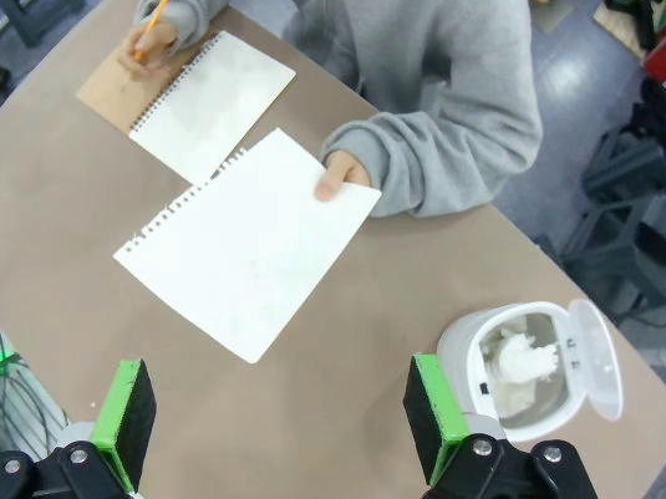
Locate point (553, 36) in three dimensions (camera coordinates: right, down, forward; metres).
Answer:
(0.959, -0.927, 1.657)

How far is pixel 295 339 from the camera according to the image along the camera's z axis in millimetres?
539

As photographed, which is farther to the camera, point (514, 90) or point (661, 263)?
point (661, 263)

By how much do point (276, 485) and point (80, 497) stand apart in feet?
1.634

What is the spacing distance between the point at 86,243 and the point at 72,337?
13.1cm

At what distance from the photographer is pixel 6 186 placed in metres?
0.570

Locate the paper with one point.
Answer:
[250,245]

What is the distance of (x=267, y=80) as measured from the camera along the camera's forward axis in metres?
0.596

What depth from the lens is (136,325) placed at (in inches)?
21.24

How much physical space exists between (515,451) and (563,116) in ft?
5.980

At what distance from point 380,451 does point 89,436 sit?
48.1cm

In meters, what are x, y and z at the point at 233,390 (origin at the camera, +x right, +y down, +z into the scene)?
(-0.121, 0.172, 0.527)

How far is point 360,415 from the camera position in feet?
1.717

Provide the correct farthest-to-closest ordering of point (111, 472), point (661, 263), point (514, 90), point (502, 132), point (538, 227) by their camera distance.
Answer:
1. point (538, 227)
2. point (661, 263)
3. point (502, 132)
4. point (514, 90)
5. point (111, 472)

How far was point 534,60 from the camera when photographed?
1.631m

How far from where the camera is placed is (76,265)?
0.551 m

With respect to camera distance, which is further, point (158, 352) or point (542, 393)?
point (158, 352)

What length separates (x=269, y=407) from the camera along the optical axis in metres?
0.524
